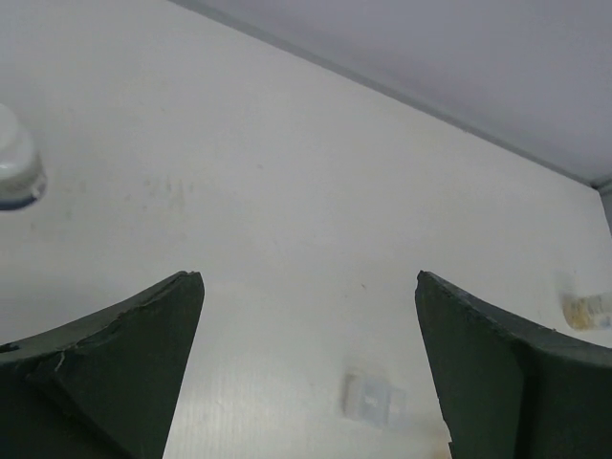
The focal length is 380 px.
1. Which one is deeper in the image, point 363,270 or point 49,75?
Point 363,270
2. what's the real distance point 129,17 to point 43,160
185 millimeters
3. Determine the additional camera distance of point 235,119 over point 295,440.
73 millimeters
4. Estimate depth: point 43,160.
309 millimeters
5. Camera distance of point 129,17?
387 millimeters
